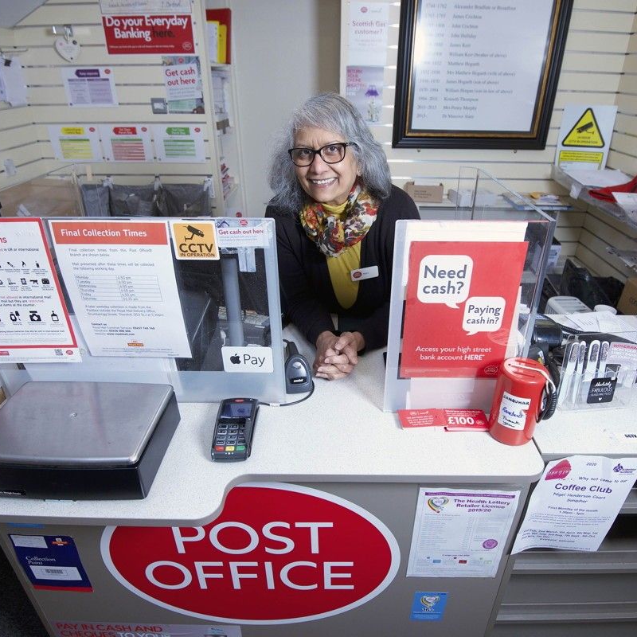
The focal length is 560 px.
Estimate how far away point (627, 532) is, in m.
1.248
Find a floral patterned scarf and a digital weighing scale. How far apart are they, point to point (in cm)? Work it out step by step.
Floral patterned scarf: pixel (338, 226), depth ≈ 140.1 cm
Digital weighing scale: pixel (74, 441), depth ≈ 93.2 cm
Gap in the image plane ≈ 62.7 cm
Depth gap = 140.1 − 93.2 = 46.9 cm
Distance = √(gap in the image plane² + depth gap²) = √(62.7² + 46.9²) = 78.3 cm
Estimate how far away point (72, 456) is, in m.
0.899
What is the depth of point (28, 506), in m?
0.930
